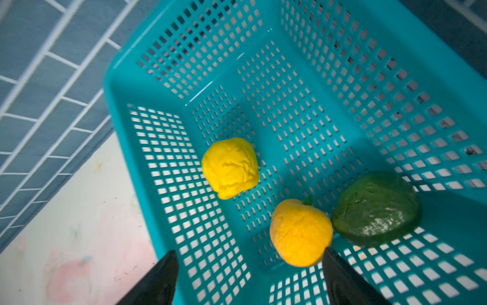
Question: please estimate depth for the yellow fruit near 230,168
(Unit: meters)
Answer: 0.190 meters

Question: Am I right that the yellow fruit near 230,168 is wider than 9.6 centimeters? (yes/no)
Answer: no

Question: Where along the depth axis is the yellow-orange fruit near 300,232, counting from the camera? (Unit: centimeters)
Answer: 14.4 centimeters

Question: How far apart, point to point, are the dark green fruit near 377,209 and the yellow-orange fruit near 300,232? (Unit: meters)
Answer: 0.069 meters

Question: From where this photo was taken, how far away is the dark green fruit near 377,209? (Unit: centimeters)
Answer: 14.7 centimeters

